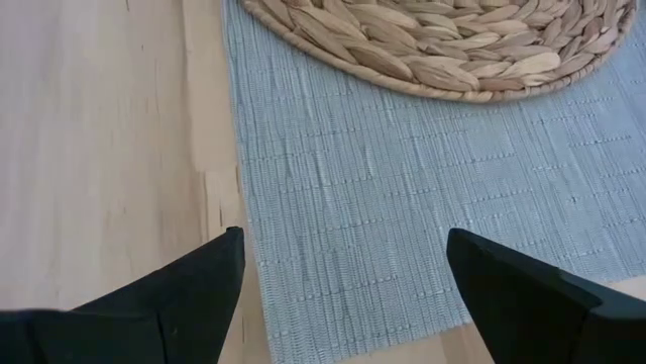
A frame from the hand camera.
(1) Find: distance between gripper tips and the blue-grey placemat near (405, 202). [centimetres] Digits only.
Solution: 8.4
